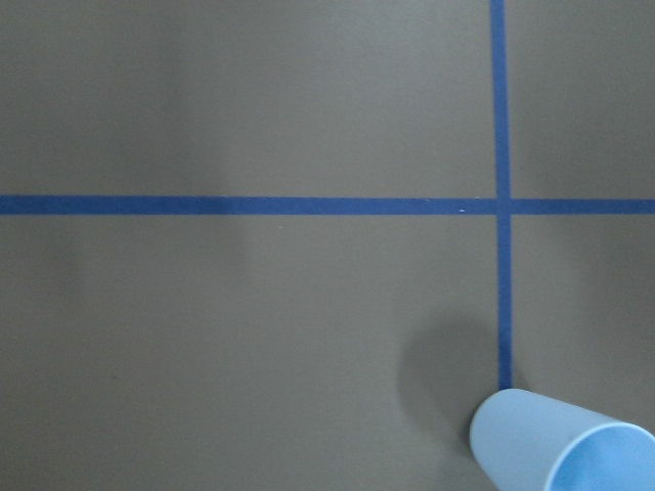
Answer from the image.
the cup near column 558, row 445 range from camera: 23 cm
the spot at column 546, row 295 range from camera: 31 cm
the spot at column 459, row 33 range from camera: 29 cm
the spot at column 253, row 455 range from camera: 27 cm
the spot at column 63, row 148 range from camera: 25 cm
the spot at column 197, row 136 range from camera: 26 cm
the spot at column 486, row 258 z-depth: 30 cm
